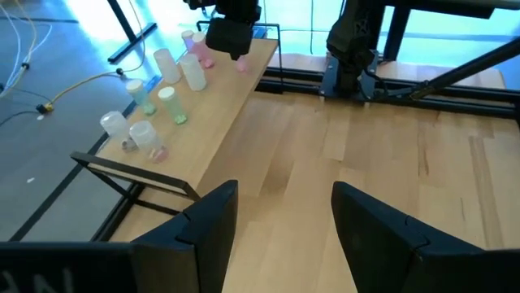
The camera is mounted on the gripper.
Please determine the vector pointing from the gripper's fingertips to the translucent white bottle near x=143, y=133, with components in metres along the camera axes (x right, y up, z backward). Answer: (-0.176, 0.040, -0.255)
